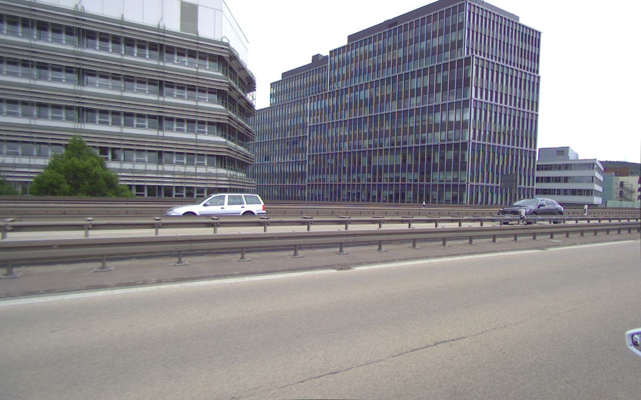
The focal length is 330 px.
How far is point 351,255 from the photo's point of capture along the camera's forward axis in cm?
824

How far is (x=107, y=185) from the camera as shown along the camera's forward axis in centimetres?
2561

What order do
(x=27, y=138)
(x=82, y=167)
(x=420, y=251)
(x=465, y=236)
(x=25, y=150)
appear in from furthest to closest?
(x=27, y=138), (x=25, y=150), (x=82, y=167), (x=465, y=236), (x=420, y=251)

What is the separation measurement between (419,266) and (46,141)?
151 ft

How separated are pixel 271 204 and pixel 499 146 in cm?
7133

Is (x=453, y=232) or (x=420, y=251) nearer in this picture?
(x=420, y=251)

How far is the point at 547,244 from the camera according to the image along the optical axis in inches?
468

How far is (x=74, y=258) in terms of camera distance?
6.39 metres

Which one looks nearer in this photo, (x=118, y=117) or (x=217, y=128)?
(x=217, y=128)

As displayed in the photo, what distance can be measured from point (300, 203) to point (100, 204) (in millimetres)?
12038

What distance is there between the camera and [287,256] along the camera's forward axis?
7761 millimetres

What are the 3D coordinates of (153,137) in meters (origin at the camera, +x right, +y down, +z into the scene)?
(-20.98, -7.67, 40.67)

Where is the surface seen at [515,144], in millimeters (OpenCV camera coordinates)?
(44255, -12826, 75392)

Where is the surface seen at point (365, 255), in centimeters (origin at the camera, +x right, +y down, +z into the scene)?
(108, 130, 838)

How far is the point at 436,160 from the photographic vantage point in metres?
72.3

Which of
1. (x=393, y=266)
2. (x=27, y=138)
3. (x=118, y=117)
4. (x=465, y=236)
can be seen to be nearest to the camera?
(x=393, y=266)

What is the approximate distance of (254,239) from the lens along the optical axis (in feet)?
23.6

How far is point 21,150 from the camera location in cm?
3692

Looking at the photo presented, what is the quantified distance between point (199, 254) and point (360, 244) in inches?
175

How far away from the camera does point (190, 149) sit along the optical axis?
139ft

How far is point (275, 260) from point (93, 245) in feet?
11.1

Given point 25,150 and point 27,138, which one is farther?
point 27,138

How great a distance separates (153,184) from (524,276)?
44.1 metres
